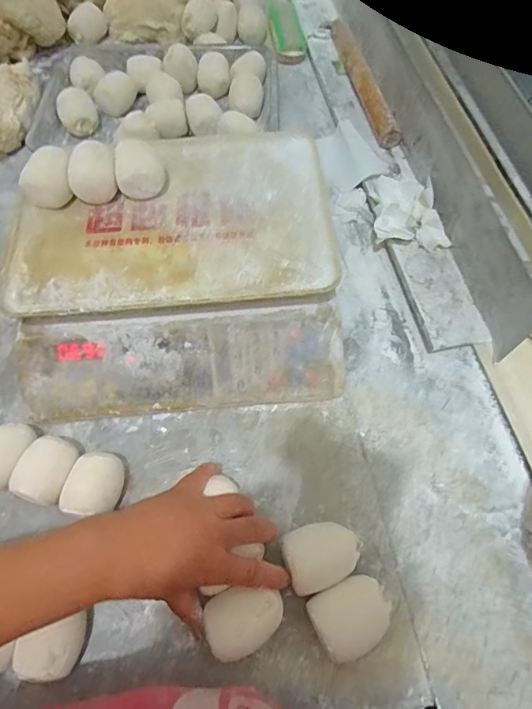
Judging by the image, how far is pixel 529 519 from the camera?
436 mm

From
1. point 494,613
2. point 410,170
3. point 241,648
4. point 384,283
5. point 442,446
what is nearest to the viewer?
point 241,648

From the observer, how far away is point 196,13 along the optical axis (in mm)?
732

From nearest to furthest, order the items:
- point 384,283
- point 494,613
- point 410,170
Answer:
point 494,613 < point 384,283 < point 410,170

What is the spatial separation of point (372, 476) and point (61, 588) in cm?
29.2

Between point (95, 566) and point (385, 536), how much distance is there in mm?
263

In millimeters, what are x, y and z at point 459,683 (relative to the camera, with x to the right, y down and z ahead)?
(163, 276, 376)

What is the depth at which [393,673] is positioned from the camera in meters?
0.38

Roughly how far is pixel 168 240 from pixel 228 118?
0.916ft

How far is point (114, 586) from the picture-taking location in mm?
316

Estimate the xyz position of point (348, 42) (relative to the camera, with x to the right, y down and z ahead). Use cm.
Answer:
(13.7, -51.7, 74.2)

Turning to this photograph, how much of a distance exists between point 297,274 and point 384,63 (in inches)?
17.94

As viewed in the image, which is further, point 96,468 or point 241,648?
point 96,468

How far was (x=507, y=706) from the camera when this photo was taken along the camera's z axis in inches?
14.57

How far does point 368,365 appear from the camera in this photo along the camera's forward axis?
1.672ft

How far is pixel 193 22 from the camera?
73.7cm

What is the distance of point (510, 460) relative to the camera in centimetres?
46.4

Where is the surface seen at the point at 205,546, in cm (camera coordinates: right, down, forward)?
(-4.7, 14.9, 34.7)

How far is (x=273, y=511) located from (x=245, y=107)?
1.934 ft

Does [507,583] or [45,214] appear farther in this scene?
[45,214]

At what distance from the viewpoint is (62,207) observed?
48.6 cm

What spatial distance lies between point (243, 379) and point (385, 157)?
422 mm

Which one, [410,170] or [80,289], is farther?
[410,170]
